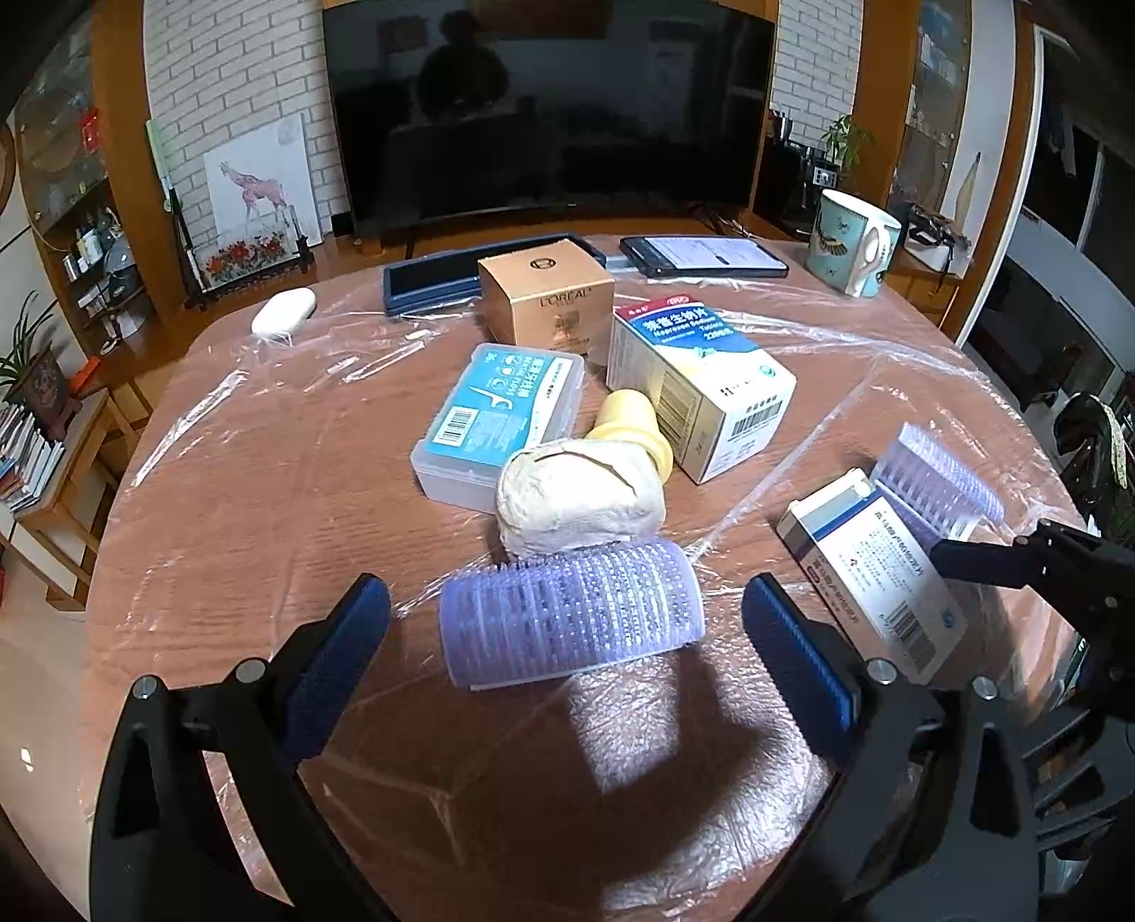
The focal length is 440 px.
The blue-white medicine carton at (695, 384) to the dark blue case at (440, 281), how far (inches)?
My estimate is 7.6 in.
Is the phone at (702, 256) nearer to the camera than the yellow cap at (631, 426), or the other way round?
It looks like the yellow cap is nearer.
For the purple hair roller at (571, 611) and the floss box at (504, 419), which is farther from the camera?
I think the floss box.
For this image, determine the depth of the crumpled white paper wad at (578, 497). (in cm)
Approximately 12.0 cm.
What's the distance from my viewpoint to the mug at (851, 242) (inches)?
I'd estimate 11.1 in.
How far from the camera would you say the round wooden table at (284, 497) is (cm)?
Maybe 17.7 cm.
